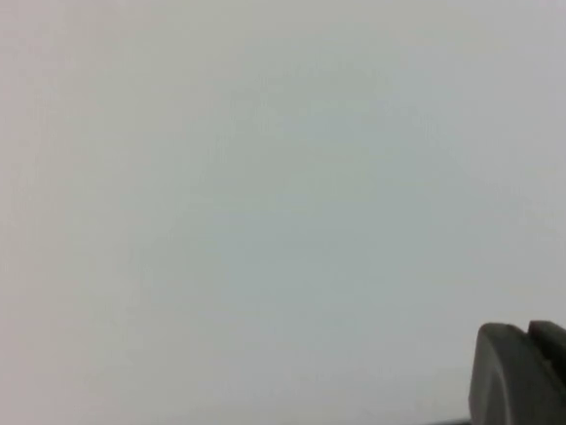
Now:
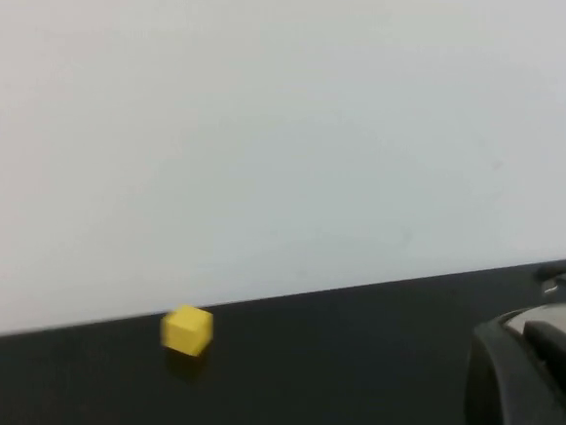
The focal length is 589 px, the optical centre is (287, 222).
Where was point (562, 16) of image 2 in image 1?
out of view
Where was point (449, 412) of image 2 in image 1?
out of view
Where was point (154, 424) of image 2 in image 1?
out of view
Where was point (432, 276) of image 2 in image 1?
out of view
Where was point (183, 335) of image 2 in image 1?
out of view
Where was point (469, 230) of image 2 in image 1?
out of view
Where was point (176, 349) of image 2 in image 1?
out of view
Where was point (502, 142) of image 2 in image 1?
out of view
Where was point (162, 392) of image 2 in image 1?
out of view
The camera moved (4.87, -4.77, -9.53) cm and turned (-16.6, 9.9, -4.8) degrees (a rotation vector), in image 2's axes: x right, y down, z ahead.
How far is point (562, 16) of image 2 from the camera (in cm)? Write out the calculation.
Match in image 1: out of view, so can't triangulate
Depth ≈ 65.8 cm
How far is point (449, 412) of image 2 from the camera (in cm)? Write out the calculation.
Match in image 1: out of view, so can't triangulate
Depth ≈ 59.2 cm
